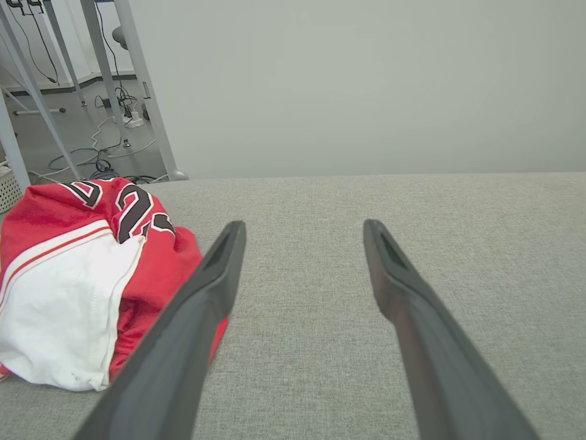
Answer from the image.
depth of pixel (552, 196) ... 15.1 inches.
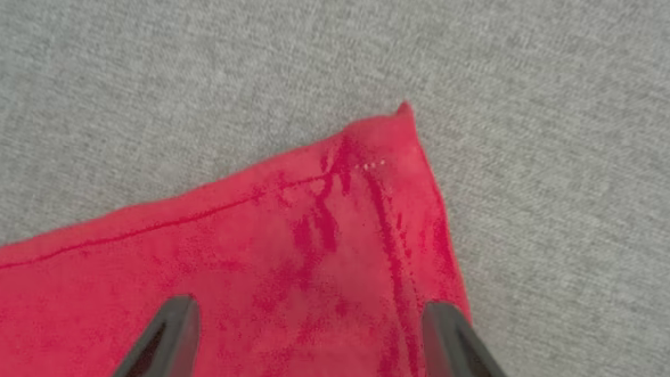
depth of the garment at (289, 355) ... 5.8 inches.
